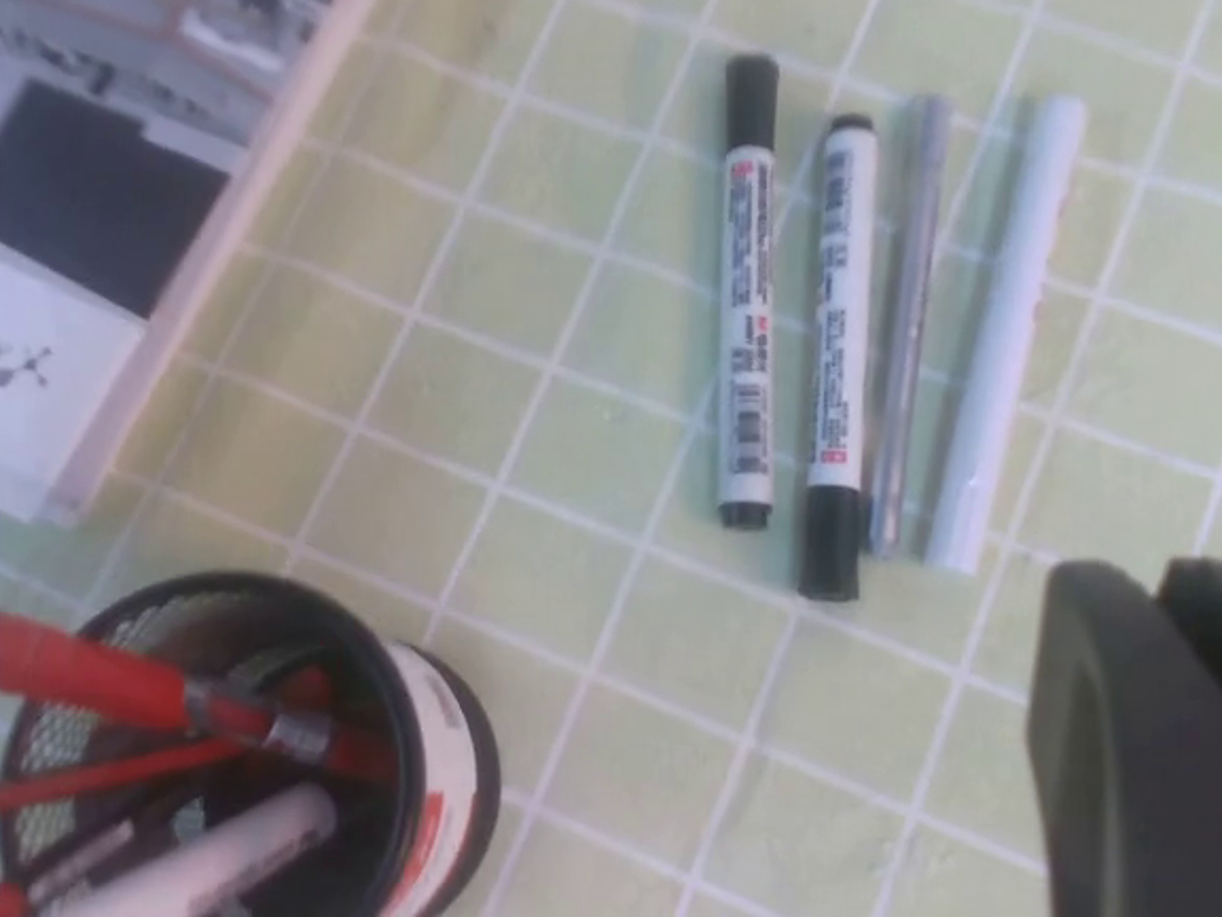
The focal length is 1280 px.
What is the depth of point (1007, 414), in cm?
36.3
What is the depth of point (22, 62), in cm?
39.8
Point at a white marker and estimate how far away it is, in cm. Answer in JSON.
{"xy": [981, 439], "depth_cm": 36.1}
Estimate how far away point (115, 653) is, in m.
0.279
